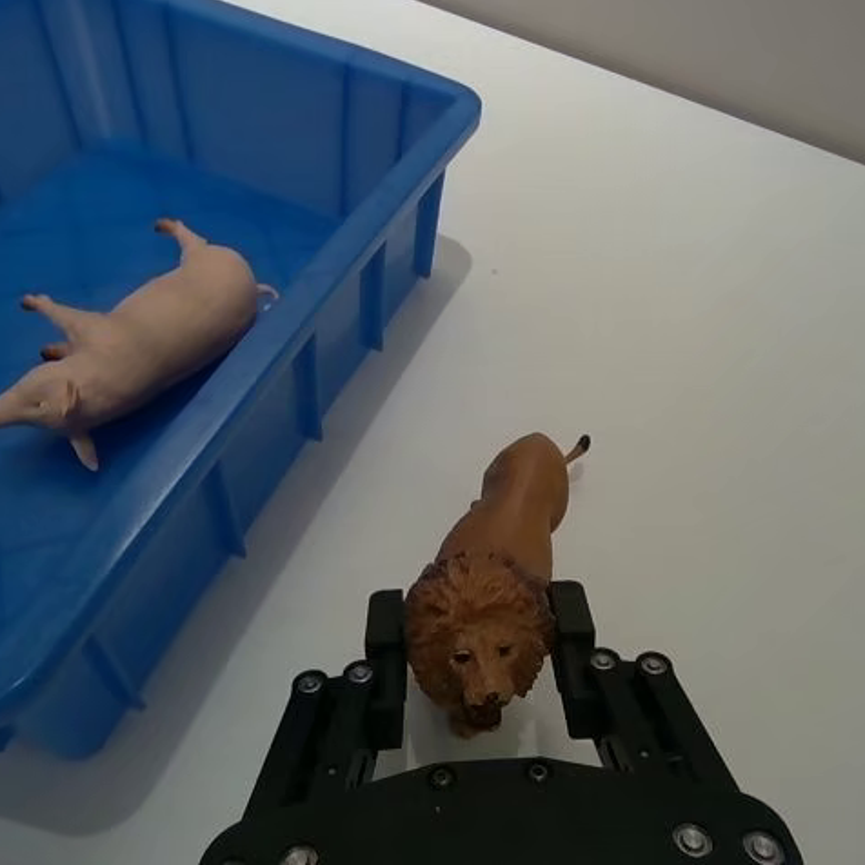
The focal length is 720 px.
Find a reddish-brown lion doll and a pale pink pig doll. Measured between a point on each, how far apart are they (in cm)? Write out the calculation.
Reddish-brown lion doll: pixel (506, 520), depth ≈ 16.8 cm
Pale pink pig doll: pixel (135, 347), depth ≈ 21.1 cm
Difference in the image plane ≈ 11.6 cm
Depth difference = 21.1 - 16.8 = 4.3 cm
Straight-line distance = √(difference in the image plane² + depth difference²) = √(11.6² + 4.3²) = 12.4 cm
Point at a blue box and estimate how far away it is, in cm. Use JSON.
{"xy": [446, 126], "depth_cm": 23.4}
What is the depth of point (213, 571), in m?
0.199
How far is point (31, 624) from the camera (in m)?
0.119
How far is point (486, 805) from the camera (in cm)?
10.6
